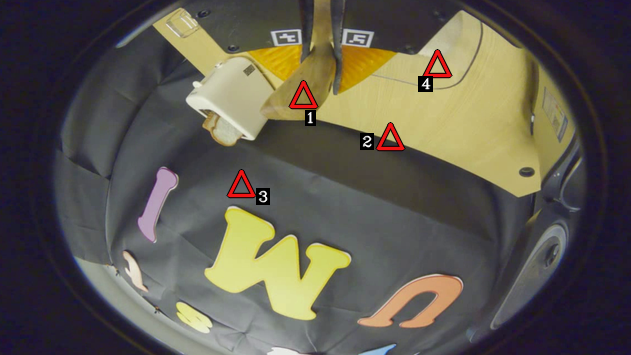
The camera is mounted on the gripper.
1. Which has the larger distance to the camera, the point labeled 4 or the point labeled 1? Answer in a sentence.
In this photo, of the point labeled 4 and the point labeled 1, the more distant one is the point labeled 4.
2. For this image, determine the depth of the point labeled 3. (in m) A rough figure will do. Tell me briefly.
The scene depth at the point labeled 3 is 0.46 metres.
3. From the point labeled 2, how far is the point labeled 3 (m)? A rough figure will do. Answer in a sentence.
The 3D distance between the point labeled 2 and the point labeled 3 comes to 0.42 metres.
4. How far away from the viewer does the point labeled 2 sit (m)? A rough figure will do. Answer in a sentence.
The point labeled 2 has a depth from the camera of 0.45 metres.
